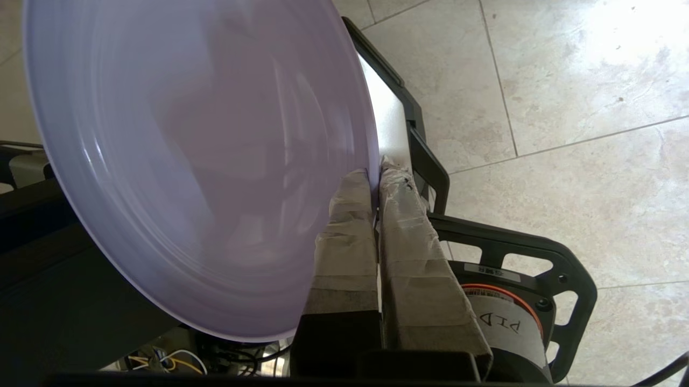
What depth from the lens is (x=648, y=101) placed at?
571 millimetres

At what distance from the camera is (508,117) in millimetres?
648

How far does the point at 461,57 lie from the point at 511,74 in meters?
0.094

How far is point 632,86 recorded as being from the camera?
56.9 centimetres

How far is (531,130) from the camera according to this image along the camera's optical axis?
645mm

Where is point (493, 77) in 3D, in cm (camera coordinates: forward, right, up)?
(62.8, 26.7, 21.6)

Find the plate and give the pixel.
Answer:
[199, 160]

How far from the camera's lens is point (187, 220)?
0.713 feet

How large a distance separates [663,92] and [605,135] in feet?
0.320

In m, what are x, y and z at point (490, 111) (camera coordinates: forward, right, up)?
(0.654, 0.273, 0.161)

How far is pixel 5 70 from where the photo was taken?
100.4cm

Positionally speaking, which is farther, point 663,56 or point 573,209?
point 573,209

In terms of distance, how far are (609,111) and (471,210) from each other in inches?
11.85

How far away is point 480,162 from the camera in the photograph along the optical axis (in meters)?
0.700

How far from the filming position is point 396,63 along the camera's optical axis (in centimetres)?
67.1

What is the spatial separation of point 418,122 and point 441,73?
0.208 m

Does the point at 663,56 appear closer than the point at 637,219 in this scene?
Yes

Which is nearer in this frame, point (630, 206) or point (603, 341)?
point (630, 206)
